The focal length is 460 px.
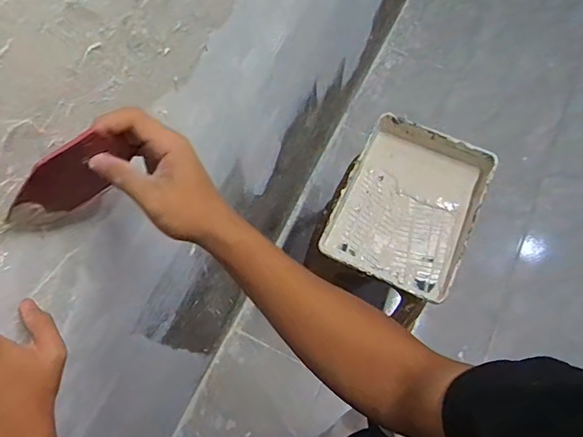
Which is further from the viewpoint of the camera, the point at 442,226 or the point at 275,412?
the point at 275,412

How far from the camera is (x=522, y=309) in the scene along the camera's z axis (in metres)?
1.725

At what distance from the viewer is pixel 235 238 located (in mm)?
375

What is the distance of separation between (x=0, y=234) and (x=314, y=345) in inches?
10.47

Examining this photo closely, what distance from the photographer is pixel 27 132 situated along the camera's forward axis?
33.0 cm

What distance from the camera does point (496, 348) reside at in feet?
4.311

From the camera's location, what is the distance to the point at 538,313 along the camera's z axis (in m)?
1.703

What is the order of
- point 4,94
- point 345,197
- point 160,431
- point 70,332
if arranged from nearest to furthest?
point 4,94 → point 70,332 → point 345,197 → point 160,431

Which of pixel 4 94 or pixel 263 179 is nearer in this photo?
pixel 4 94

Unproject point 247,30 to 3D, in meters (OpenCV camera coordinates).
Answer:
(-0.058, -0.246, 0.596)

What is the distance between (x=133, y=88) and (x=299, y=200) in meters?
1.058

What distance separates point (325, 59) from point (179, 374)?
0.909 m

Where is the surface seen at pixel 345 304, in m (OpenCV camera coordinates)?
(0.046, 0.074, 0.391)

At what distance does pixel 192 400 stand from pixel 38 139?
108.1 cm

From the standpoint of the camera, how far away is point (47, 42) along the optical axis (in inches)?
12.22

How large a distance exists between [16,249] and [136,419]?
3.277 feet

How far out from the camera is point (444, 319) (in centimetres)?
131.1

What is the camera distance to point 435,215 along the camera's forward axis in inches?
38.78

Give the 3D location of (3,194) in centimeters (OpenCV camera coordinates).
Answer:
(-21.2, -1.7, 33.5)

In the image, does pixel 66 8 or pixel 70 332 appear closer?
pixel 66 8

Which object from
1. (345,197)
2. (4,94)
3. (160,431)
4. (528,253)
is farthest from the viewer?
(528,253)

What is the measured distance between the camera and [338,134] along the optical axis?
1635 mm

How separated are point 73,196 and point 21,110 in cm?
8.7
